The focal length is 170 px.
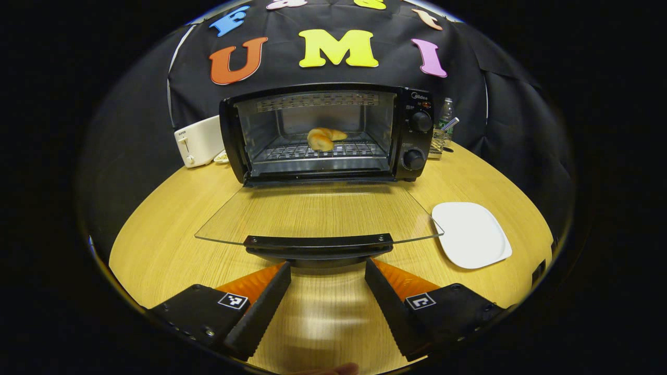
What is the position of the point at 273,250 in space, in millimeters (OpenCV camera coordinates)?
(-53, 61, 138)

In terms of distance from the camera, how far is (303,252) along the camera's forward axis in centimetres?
13.8

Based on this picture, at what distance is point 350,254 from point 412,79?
2.688 feet

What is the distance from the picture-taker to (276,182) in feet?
0.938

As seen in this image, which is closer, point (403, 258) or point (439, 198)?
point (403, 258)

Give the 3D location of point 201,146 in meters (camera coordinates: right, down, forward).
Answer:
(-0.411, -0.163, 0.390)

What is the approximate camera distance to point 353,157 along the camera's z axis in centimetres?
30.6

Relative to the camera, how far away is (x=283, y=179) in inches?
11.12

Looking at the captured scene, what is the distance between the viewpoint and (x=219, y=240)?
19.3cm

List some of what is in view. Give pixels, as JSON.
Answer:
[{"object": "black electric oven", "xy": [325, 132]}]

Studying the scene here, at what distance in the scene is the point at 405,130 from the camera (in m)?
0.221

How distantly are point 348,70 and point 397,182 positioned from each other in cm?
62.8

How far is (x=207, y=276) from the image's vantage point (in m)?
0.139

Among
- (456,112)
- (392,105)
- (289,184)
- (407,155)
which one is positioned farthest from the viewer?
(456,112)

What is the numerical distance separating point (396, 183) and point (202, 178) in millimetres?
488

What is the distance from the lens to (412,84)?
53.4cm

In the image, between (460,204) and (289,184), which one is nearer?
(460,204)

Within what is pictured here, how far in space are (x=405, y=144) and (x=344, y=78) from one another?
0.573 meters
